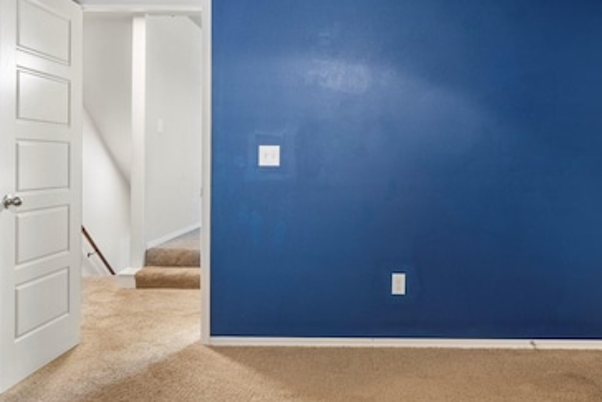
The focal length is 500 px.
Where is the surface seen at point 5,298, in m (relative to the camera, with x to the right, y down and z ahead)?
(-1.39, 0.45, 2.58)

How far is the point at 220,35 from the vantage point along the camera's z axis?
10.0 ft

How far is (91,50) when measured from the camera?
500 cm

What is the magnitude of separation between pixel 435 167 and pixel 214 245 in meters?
1.44

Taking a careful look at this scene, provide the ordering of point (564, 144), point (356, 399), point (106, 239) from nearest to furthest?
point (356, 399) < point (564, 144) < point (106, 239)

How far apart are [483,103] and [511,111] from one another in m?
0.18

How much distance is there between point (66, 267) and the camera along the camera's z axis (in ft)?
10.0

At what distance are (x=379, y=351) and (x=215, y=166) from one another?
58.5 inches

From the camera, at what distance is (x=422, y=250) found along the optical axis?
3.05m

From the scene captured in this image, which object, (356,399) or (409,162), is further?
(409,162)

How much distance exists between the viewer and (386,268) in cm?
307

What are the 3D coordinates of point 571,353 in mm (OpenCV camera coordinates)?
(1595, 889, 2891)

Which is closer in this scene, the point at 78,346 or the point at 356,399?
the point at 356,399

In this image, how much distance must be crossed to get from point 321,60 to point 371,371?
181cm

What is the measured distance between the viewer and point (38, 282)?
2819 mm

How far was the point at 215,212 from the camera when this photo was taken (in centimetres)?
314

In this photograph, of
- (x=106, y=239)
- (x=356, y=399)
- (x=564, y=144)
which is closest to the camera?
(x=356, y=399)

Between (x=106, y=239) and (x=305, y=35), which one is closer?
(x=305, y=35)

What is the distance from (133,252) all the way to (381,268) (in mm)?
2666

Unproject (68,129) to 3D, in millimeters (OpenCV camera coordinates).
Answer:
(-1326, -422, 2986)

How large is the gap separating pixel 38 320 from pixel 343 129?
1952mm

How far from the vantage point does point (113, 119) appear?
5297 millimetres

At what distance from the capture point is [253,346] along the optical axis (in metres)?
3.15
